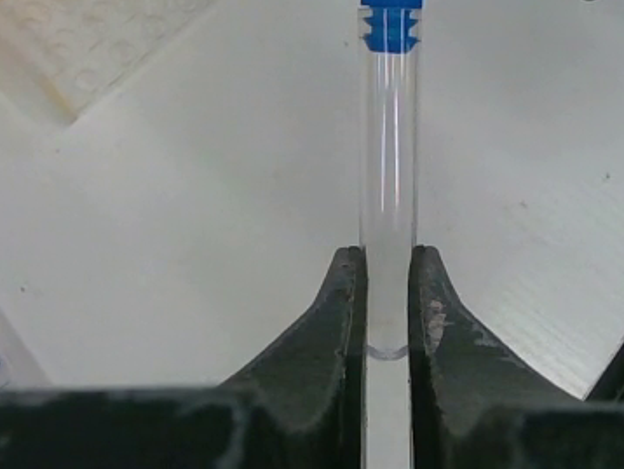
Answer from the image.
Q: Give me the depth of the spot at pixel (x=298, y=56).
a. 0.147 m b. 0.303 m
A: b
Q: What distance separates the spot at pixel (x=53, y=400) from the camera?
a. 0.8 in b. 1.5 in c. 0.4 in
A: b
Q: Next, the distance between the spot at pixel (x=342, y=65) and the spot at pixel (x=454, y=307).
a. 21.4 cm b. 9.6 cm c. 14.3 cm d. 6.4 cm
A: a
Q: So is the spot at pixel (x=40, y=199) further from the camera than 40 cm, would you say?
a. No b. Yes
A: a
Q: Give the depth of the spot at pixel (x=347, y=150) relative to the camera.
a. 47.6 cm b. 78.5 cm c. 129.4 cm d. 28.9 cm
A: d
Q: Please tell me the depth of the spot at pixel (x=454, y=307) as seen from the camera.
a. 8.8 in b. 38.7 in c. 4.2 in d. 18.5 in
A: c
